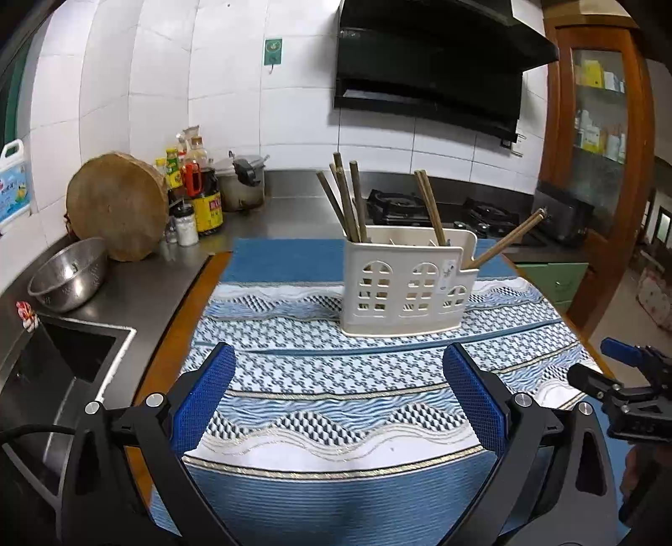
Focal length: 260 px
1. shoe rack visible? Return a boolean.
False
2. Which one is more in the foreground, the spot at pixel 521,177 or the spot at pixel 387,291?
The spot at pixel 387,291
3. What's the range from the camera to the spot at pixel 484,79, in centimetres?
Approximately 76.2 cm
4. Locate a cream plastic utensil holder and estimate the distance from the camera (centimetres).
408,286, 32.0 cm
